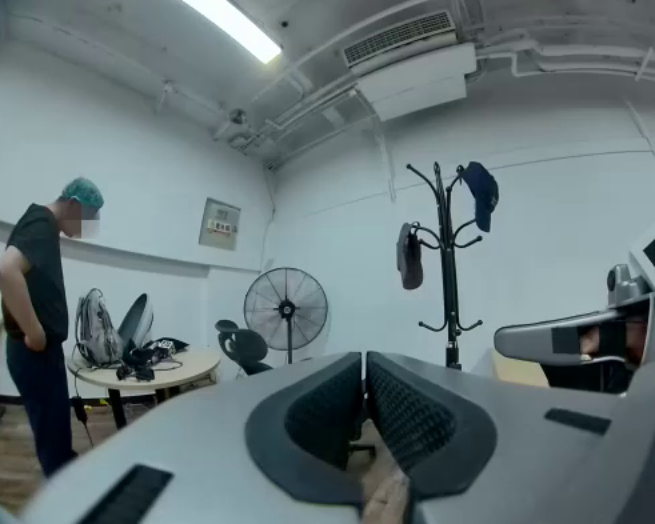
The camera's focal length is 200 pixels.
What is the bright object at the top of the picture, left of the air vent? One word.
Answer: Light
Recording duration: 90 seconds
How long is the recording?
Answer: The recording is 90 seconds long.
Please report the distance between the lens and the dark cap at pixel x=480, y=190.
Answer: I'd say 0.59 metres.
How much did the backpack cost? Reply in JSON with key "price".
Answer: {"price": "can't tell from the photo"}
Estimate the camera's range to the black coat stand at pixel x=448, y=267.
Answer: The depth is 0.71 metres.
In terms of distance to the camera, which is greater: the spot at pixel x=408, y=256 or the surface at x=304, y=79?
Answer: The surface at x=304, y=79 is the farther one.
How much more depth does the surface at x=300, y=226 have than the standing fan at pixel x=284, y=311?
Answer: Something like 0.53 metres.
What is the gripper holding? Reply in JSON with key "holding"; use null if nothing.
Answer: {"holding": null}
